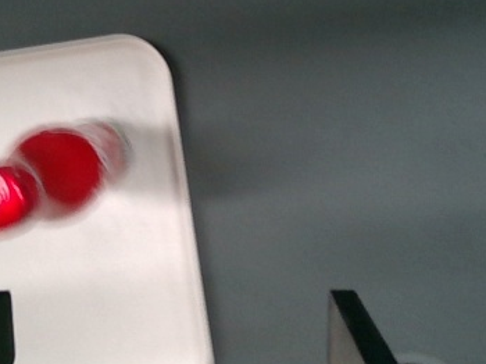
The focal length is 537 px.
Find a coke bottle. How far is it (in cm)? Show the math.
Location: (46, 176)
Opposite edges: (30, 135), (54, 215)
Size in pixels = sqrt((54 - 30)^2 + (215 - 135)^2) = 84 px
Actual size: about 4.4 cm
Distance from the camera = focal length * actual size / size in pixels = 537 * 4.4 / 84 = 28.1 cm
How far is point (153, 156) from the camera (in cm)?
38.7
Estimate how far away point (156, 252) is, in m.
0.388
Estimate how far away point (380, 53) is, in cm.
38.5
